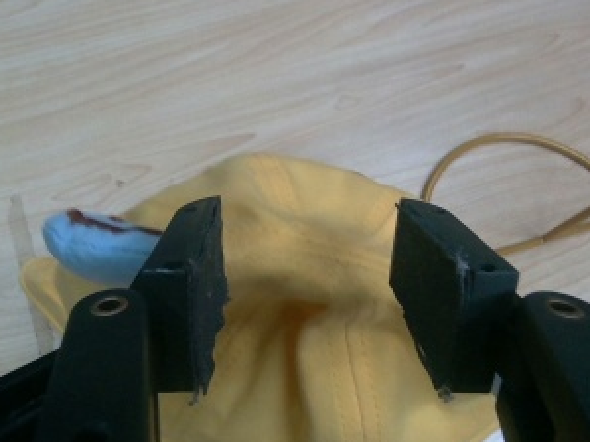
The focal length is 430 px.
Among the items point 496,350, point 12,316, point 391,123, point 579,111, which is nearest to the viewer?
point 496,350

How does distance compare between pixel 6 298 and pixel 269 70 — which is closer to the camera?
pixel 6 298

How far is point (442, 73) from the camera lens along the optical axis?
33.4 cm

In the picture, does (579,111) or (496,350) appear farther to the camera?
(579,111)

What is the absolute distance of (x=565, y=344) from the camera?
0.063m

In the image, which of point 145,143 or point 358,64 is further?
point 358,64

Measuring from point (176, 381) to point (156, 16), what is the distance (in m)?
0.320

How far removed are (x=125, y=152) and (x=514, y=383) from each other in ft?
0.849

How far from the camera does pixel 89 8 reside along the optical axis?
31.8cm

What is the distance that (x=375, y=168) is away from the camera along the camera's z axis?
0.292m

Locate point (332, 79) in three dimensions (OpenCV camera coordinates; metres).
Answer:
(0.027, -0.105, 0.319)

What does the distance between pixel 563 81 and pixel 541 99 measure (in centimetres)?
3.0

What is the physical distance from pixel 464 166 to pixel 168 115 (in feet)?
0.677

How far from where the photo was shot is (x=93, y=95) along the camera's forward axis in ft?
0.941

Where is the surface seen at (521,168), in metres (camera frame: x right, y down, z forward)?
(0.158, -0.037, 0.307)

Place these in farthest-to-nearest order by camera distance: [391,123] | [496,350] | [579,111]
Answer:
[579,111], [391,123], [496,350]

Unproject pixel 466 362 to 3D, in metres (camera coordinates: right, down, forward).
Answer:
(0.031, 0.025, 0.079)

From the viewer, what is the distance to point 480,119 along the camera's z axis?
321 millimetres

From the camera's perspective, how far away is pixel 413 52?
1.113ft

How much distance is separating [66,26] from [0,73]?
0.195 feet

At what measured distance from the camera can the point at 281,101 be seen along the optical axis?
305mm

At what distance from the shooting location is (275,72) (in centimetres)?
31.5

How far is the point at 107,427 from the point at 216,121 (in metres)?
0.262
